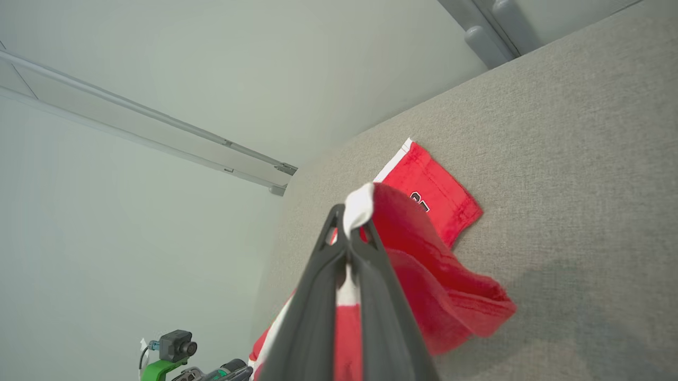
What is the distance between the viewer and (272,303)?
0.51 metres
